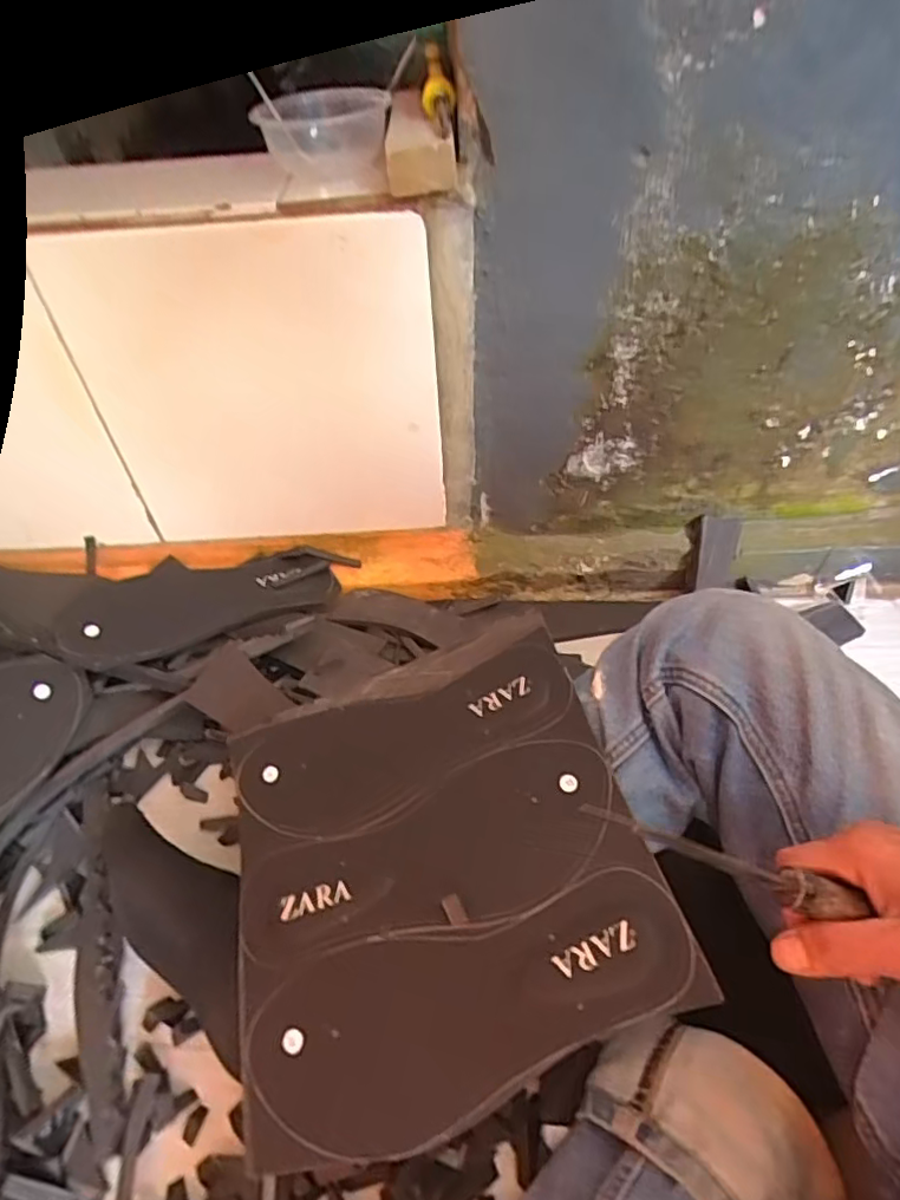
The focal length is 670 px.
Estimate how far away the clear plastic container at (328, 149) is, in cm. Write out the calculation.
Edges: (249, 119), (388, 119)
Physical size ≈ 11.1 cm
Size in pixels = 388 - 249 = 139 px
Distance = focal length * physical size / size in pixels = 670 * 11.1 / 139 = 53.5 cm
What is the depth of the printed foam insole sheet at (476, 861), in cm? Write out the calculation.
Edges: (245, 1147), (690, 930)
Physical size ≈ 31.4 cm
Size in pixels = sqrt((690 - 245)^2 + (1147 - 930)^2) = 495 px
Distance = focal length * physical size / size in pixels = 670 * 31.4 / 495 = 42.5 cm
